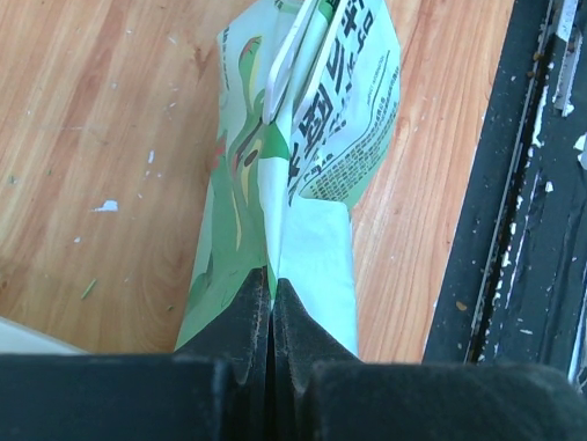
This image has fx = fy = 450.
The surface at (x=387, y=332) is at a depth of thirty centimetres.
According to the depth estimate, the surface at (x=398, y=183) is thirty-one centimetres from the camera.
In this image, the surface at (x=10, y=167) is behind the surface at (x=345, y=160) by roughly six centimetres.
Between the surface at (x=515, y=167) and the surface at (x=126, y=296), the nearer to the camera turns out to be the surface at (x=126, y=296).
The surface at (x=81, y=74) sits twenty-nine centimetres from the camera.
